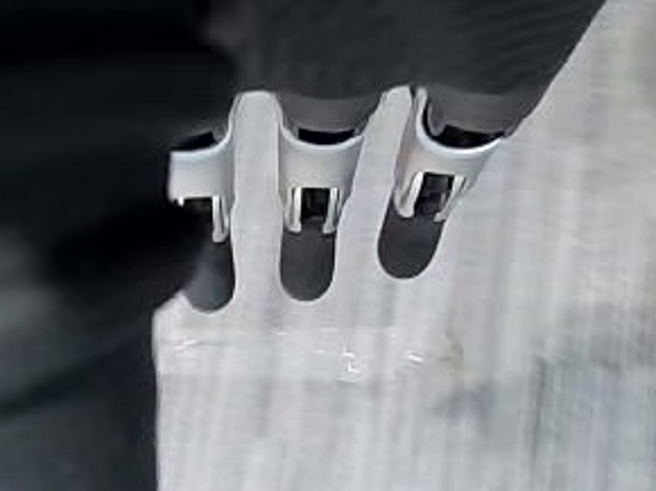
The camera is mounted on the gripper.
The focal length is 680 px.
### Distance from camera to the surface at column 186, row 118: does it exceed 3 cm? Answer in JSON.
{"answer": true}

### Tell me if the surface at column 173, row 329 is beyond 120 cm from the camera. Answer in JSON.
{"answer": false}

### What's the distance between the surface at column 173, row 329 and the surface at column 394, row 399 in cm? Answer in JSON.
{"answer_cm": 28.1}

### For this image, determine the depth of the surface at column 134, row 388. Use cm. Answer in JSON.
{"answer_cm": 6.2}

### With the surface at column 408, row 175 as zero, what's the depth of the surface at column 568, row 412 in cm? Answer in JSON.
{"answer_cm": 41.0}

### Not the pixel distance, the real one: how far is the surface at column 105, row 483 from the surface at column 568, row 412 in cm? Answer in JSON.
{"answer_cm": 55.4}

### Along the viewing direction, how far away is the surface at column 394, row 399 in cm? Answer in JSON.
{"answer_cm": 62.5}

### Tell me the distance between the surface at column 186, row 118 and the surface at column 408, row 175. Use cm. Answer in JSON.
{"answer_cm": 9.1}

